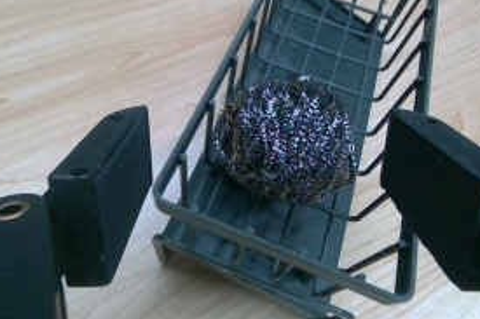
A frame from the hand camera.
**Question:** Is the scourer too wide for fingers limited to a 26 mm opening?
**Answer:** Yes.

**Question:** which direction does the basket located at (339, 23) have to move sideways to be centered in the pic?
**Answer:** Left.

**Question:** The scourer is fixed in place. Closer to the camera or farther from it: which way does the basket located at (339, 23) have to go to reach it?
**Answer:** Closer.

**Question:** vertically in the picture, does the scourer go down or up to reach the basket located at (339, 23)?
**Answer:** Up.

